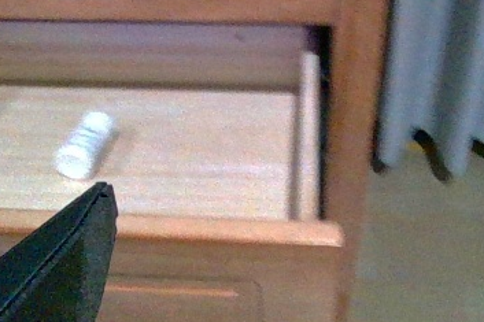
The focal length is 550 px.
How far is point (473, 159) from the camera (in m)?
0.925
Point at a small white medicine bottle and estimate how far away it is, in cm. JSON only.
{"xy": [85, 144], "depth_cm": 44.5}
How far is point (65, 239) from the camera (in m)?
0.082
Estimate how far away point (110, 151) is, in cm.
46.0
